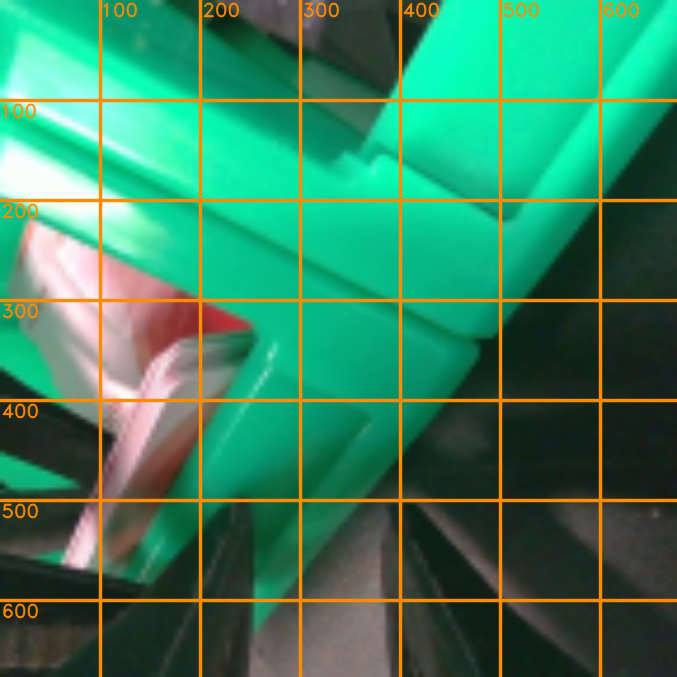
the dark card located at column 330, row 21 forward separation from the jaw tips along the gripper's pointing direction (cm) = 5.9
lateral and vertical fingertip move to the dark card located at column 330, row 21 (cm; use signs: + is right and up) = [0.2, 8.1]
